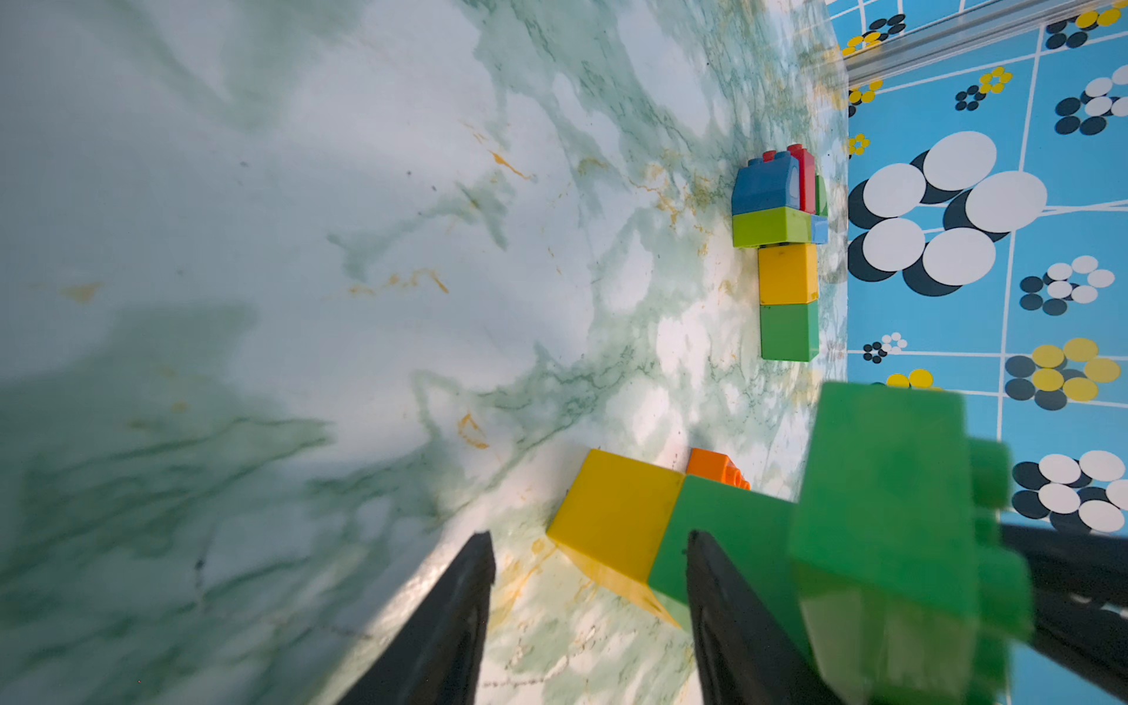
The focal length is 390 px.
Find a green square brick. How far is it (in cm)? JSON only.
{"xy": [789, 324], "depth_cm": 27.8}
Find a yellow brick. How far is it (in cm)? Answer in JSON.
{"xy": [789, 262], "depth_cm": 27.3}
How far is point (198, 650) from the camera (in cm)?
6.8
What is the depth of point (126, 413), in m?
0.06
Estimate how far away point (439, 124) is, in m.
0.10
